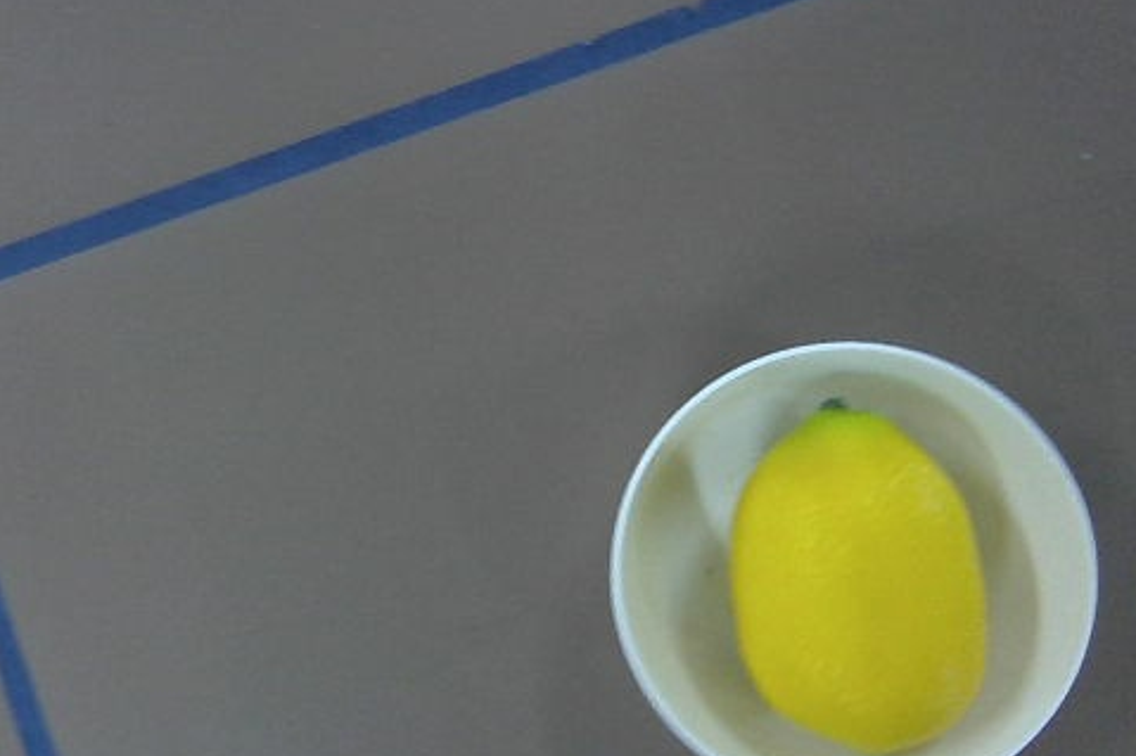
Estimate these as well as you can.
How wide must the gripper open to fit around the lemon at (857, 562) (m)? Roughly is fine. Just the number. 0.06
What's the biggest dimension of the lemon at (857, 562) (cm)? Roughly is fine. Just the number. 9
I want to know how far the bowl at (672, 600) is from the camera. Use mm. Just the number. 310
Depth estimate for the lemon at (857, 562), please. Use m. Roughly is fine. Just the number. 0.27
